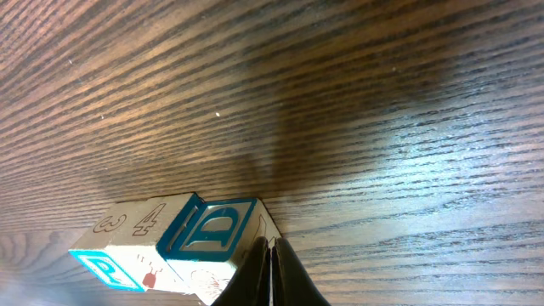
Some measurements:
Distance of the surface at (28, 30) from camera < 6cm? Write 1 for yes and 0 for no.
0
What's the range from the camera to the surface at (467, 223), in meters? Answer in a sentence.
From the lens, the surface at (467, 223) is about 0.086m away.
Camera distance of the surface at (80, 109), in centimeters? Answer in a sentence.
The estimated depth of the surface at (80, 109) from the camera is 11.1cm.
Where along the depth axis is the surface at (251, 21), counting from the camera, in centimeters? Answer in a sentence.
In camera coordinates, the surface at (251, 21) has a depth of 7.1cm.
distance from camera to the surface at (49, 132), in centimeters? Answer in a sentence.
From the viewpoint of this photo, the surface at (49, 132) is 12.7cm away.
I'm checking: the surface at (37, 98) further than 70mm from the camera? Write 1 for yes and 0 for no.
1
